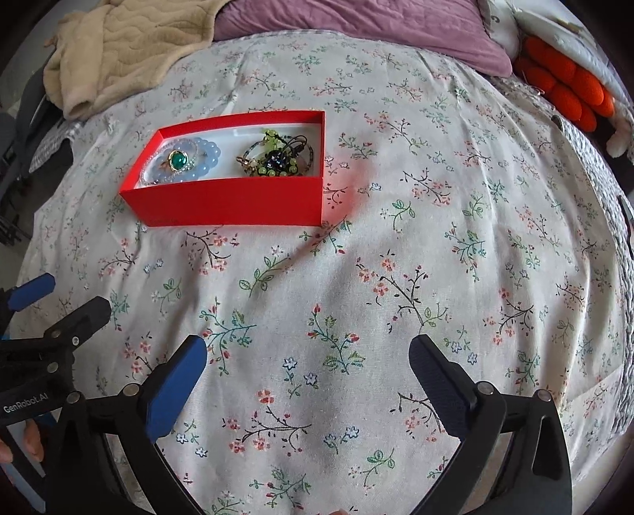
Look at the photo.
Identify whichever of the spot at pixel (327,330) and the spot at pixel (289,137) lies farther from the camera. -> The spot at pixel (289,137).
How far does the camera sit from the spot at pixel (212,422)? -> 139 mm.
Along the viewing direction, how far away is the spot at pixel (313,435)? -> 137 mm.
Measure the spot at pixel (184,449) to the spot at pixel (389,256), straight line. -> 223 mm.
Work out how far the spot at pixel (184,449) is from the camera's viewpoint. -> 126 mm.
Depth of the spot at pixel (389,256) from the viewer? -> 185 mm.
